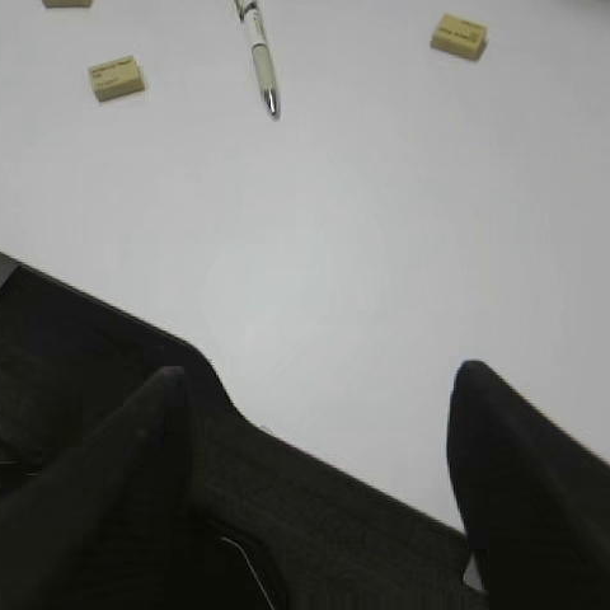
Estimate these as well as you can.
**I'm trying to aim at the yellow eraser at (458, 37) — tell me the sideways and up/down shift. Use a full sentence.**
The alignment correction needed for the yellow eraser at (458, 37) in the tool frame is 9.6 cm to the right and 4.8 cm up.

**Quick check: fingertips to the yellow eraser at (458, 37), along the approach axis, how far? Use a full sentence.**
Projected onto the approach axis, the distance from the fingertips to the yellow eraser at (458, 37) comes to 34.3 cm.

